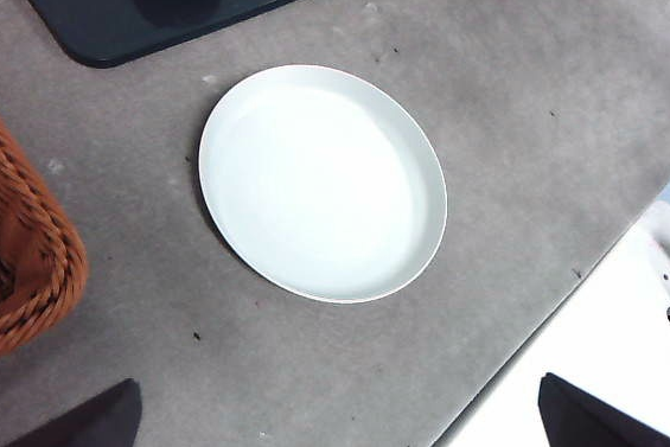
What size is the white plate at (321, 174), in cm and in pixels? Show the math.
Physical size ≈ 18.8 cm
Edge pixels: (230, 91), (416, 277)
Size in pixels = √((416 - 230)² + (277 - 91)²) = 263 px
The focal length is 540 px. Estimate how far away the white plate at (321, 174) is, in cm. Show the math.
Distance = focal length × physical size / size in pixels = 540 × 18.8 / 263 = 38.6 cm
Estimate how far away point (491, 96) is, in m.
0.500
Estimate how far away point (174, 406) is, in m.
0.318
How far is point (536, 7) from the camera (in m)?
0.568
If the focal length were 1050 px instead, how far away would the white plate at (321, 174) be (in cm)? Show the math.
Distance = focal length × physical size / size in pixels = 1050 × 18.8 / 263 = 75.1 cm
